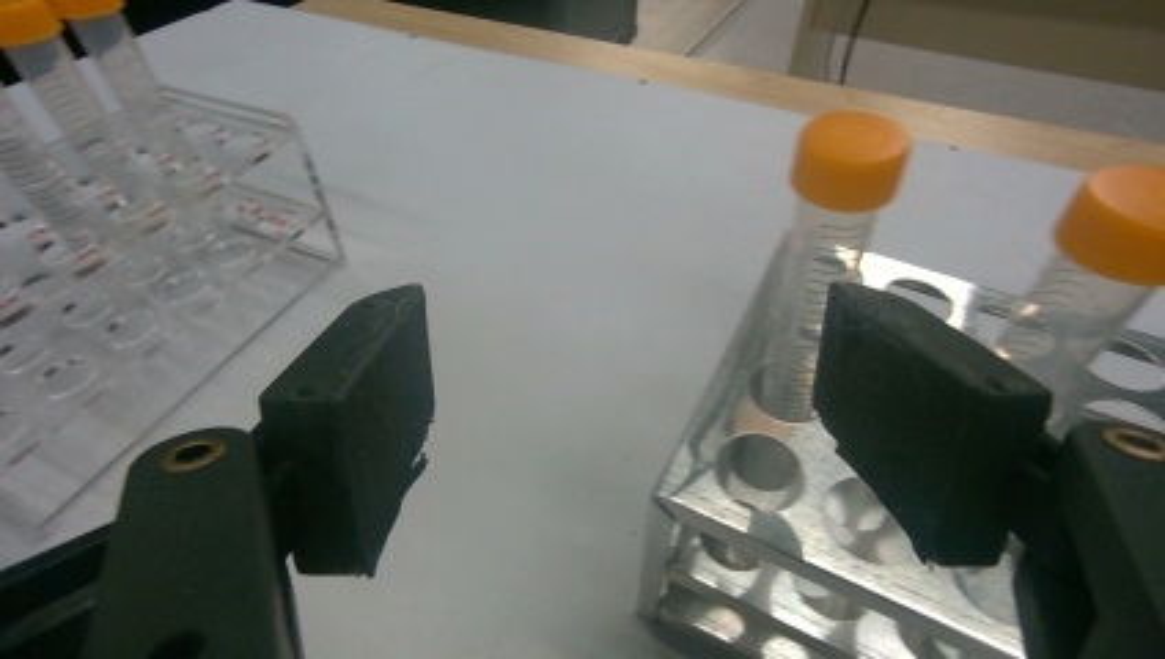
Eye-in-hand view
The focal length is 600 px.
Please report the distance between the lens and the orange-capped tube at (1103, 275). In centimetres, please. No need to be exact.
~10 cm
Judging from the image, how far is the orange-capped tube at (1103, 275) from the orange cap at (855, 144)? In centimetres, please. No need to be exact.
~5 cm
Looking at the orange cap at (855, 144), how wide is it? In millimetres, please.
~19 mm
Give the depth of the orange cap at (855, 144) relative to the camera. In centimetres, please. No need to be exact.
~11 cm
